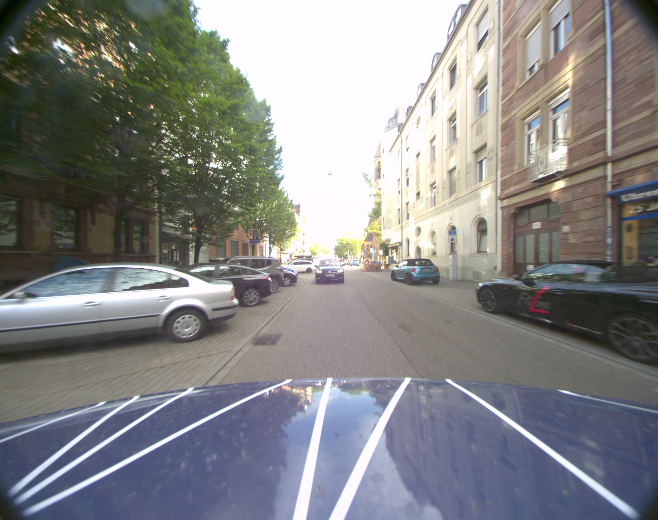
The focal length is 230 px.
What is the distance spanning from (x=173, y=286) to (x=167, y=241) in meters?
16.1

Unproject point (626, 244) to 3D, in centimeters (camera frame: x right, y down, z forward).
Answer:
(838, -51, 653)

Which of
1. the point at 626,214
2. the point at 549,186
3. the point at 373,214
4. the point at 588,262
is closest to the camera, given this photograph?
the point at 626,214

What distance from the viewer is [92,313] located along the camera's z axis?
141 inches

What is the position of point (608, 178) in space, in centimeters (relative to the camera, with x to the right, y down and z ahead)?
(799, -241, 664)

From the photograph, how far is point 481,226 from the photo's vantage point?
1326 centimetres

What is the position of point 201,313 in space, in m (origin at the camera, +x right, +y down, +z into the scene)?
(-2.45, 0.97, 4.37)

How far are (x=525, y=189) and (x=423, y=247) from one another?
11.1 meters

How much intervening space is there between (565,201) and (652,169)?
2.03m

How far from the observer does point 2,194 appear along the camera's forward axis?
327 inches

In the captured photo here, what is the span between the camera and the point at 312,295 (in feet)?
35.7

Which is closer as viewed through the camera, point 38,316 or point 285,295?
point 38,316

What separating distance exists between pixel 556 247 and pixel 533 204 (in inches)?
73.7

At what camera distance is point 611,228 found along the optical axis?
665 cm

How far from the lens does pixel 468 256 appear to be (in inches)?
535

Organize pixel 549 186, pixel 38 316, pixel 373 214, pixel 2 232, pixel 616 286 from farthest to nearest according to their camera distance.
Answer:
pixel 373 214, pixel 2 232, pixel 549 186, pixel 616 286, pixel 38 316

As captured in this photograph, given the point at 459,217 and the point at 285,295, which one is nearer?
the point at 285,295

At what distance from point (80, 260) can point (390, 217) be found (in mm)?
28791

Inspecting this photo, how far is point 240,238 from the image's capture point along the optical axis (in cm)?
2993

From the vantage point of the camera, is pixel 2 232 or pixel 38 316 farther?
pixel 2 232

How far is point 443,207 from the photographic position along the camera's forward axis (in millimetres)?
16745

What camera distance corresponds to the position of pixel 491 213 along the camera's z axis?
456 inches

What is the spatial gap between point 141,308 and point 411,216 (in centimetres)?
2307
